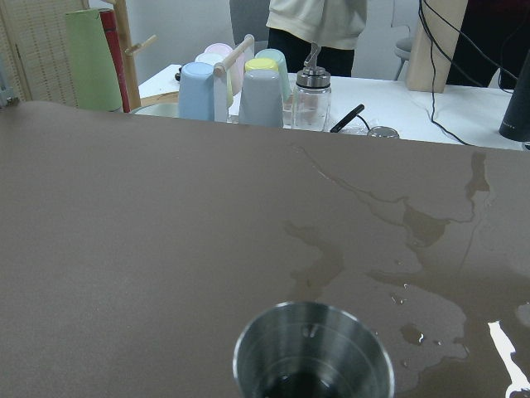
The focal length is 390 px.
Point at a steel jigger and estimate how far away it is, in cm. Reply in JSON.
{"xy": [314, 352], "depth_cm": 13.8}
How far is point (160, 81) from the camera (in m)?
1.052
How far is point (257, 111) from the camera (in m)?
0.585
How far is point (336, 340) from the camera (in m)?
0.133
